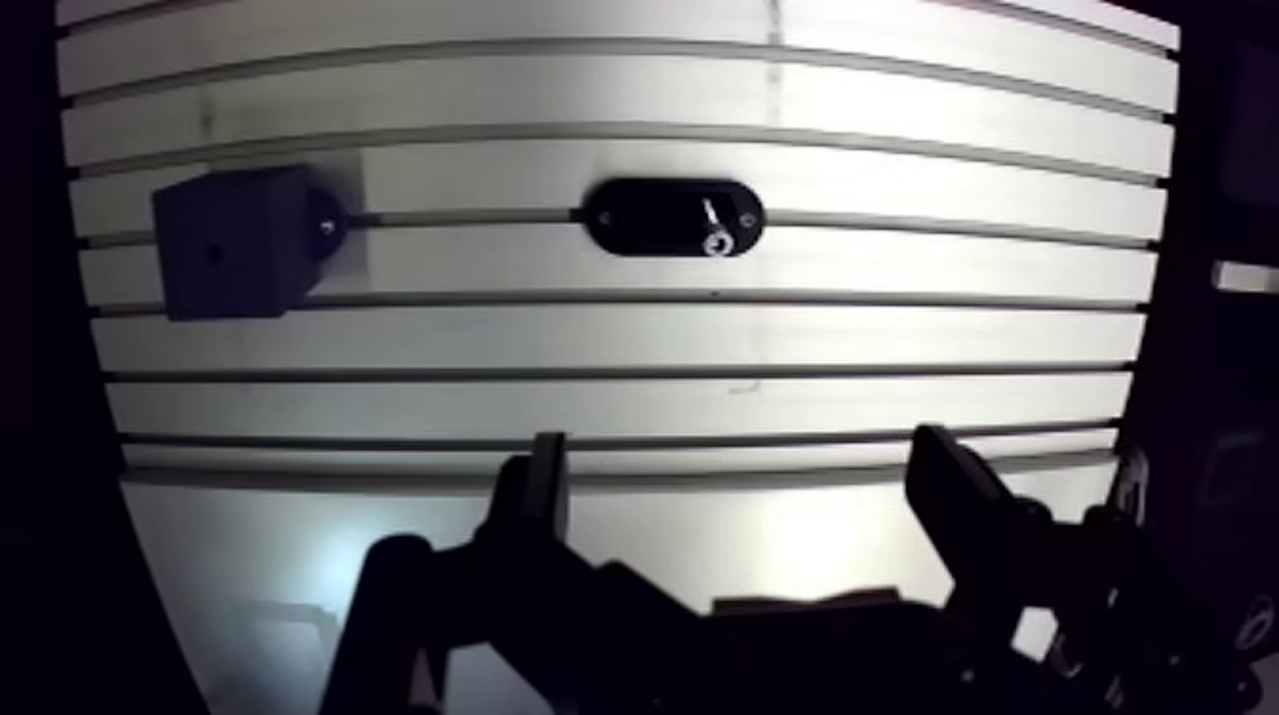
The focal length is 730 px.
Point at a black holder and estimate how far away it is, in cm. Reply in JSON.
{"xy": [629, 215], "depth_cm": 41.3}
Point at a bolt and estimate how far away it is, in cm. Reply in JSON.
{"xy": [710, 225], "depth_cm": 41.2}
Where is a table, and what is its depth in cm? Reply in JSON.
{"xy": [629, 343], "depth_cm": 45.3}
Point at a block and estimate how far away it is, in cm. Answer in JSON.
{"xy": [257, 267], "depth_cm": 35.2}
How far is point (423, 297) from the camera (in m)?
0.44
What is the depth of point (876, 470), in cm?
49.5
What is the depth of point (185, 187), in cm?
33.9
